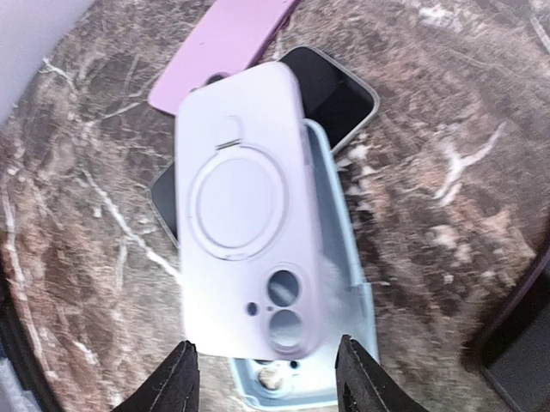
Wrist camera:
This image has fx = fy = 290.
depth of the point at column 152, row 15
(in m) 0.241 m.
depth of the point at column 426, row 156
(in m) 0.147 m.
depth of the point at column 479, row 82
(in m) 0.143 m.
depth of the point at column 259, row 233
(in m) 0.134 m.
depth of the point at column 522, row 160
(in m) 0.128 m.
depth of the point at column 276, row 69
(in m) 0.143 m.
